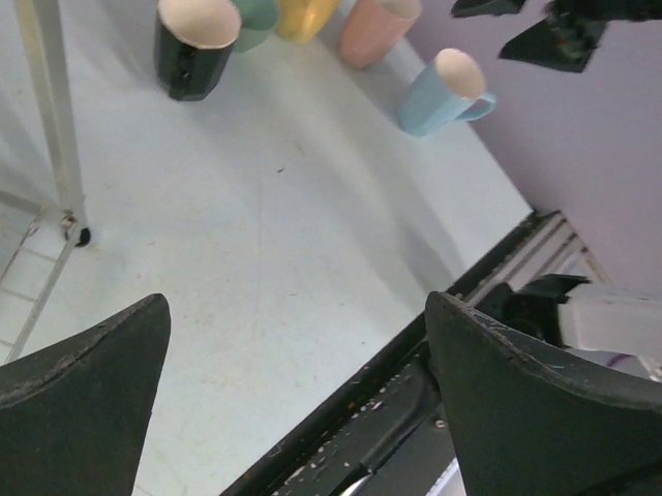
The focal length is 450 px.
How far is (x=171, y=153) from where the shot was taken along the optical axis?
0.499m

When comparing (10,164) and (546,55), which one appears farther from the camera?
(546,55)

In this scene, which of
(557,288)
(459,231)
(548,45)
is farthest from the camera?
(459,231)

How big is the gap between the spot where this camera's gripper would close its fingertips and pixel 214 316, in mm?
334

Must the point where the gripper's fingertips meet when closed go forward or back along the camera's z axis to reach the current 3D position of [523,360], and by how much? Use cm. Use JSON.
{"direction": "back", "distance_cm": 5.9}

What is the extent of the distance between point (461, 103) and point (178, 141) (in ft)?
1.205

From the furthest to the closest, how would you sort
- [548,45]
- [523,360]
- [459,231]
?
1. [459,231]
2. [548,45]
3. [523,360]

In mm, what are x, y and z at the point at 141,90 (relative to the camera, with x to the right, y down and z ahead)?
(-225, -187, 510)

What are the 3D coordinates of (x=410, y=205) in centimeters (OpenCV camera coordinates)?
(11.0, -6.0, 63.8)

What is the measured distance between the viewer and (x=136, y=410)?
115 mm

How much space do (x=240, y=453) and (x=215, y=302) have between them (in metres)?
0.152

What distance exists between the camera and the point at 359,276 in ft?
1.834

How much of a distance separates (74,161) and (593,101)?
67.9 cm

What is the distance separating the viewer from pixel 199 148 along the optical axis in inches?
20.41

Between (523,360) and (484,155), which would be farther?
(484,155)

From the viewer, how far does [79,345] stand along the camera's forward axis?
0.311ft

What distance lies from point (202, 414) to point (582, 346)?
0.384m

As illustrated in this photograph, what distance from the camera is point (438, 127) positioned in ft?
2.169

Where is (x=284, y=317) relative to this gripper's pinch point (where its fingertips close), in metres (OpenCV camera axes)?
(-0.040, 0.060, 0.347)

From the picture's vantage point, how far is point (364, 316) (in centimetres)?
54.2

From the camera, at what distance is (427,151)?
69.1 centimetres

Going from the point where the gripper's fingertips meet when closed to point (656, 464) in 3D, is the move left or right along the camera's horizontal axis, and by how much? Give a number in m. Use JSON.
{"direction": "right", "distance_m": 0.053}

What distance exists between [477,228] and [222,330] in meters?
0.417

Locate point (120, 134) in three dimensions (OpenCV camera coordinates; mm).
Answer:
(-235, -126, 480)

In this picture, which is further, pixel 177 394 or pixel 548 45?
pixel 548 45

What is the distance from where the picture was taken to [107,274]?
0.425 m

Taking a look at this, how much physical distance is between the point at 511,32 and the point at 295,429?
0.645 meters
